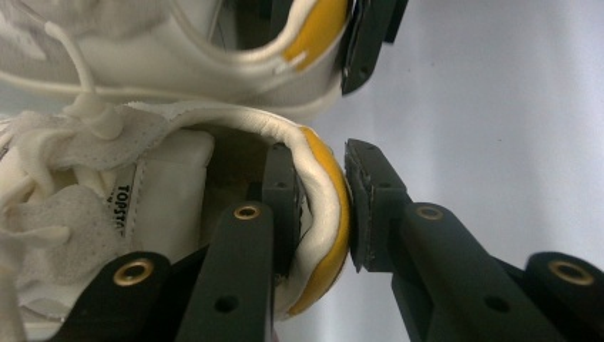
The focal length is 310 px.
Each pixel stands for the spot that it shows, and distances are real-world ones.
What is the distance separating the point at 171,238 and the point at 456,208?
129 mm

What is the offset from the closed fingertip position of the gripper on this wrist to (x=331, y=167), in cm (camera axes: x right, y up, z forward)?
(0.2, -0.4, -3.8)

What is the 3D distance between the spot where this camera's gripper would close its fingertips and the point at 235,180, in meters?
0.029

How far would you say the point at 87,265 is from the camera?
62mm

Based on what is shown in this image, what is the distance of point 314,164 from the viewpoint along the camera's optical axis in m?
0.067

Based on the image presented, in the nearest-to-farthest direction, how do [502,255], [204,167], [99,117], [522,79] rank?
[99,117] → [204,167] → [502,255] → [522,79]

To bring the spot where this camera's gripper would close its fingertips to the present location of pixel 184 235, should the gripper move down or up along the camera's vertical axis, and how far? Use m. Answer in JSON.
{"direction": "down", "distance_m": 0.022}

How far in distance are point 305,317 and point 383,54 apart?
0.146 meters

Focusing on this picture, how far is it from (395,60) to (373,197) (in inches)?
5.39

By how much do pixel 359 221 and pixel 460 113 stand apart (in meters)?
0.125

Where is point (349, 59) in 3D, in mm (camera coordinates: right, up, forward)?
(15, 36, 99)

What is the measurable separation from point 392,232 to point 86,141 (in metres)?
0.069

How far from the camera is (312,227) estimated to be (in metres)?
0.066

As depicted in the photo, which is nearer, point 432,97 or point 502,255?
point 502,255

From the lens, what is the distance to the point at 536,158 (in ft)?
0.497

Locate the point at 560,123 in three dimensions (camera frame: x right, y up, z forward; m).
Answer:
(0.130, 0.024, 0.155)

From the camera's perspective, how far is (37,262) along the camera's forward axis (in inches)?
2.51

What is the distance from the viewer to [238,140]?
0.287 ft

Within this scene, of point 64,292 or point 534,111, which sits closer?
point 64,292

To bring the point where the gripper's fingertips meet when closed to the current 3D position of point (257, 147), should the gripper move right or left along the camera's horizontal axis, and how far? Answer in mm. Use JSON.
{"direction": "left", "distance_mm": 18}

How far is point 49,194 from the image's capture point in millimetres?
68

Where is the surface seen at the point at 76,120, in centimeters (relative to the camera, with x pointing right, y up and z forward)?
(-5.1, 1.1, 6.9)

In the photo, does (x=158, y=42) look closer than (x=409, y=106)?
Yes

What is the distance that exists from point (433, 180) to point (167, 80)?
0.418 ft

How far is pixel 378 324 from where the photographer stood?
5.54 inches

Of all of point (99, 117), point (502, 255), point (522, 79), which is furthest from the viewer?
point (522, 79)

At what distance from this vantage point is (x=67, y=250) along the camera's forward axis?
0.204ft
